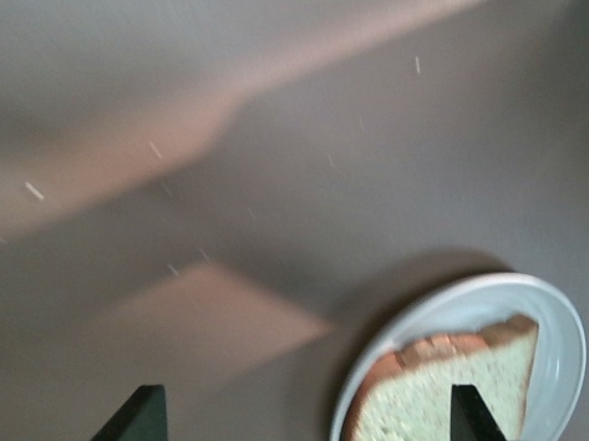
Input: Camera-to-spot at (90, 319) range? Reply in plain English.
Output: Somewhere near 0.250 m.
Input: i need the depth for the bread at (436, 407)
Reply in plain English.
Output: I'd estimate 0.315 m.
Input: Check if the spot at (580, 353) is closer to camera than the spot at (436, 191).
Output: No.
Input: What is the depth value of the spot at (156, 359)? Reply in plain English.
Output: That's 0.268 m.
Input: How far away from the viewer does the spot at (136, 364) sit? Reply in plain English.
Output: It's 0.265 m away.
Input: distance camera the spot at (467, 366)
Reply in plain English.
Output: Depth: 0.309 m.
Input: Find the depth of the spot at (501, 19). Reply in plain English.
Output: It's 0.258 m away.
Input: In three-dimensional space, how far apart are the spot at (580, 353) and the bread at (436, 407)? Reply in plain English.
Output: Roughly 0.123 m in a straight line.
